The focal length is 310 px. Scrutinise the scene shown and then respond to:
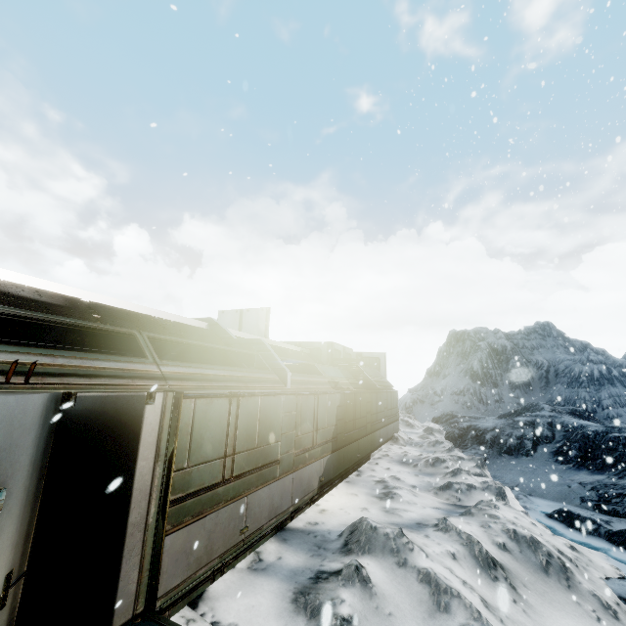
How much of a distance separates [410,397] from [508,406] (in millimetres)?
8960

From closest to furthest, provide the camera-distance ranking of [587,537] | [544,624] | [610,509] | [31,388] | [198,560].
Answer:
1. [31,388]
2. [198,560]
3. [544,624]
4. [587,537]
5. [610,509]

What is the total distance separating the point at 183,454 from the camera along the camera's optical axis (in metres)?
4.47

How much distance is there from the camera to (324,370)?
1177cm

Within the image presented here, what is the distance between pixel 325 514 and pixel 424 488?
4697 mm

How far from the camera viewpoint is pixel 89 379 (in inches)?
148

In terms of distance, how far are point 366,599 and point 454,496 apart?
6861 millimetres

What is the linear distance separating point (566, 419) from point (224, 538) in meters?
22.0

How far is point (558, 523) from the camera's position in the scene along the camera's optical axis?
1005 cm

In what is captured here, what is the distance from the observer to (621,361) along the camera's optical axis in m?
33.9

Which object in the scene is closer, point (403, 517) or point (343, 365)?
point (403, 517)

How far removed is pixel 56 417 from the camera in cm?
311

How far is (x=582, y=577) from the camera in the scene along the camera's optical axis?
21.2 ft

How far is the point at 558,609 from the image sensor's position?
5516 mm

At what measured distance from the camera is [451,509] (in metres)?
8.83

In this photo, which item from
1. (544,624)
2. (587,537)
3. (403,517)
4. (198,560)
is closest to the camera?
(198,560)

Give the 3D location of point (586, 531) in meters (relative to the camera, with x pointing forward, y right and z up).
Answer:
(9.33, 8.15, -6.52)

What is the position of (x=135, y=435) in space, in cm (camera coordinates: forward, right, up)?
(399, -226, -156)

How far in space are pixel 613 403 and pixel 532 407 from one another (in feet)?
28.5

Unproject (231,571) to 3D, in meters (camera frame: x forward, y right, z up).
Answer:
(5.19, -1.35, -4.29)

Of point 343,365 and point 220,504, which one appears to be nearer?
point 220,504

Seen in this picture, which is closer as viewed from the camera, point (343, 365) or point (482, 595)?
point (482, 595)

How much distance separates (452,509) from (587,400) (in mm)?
26067
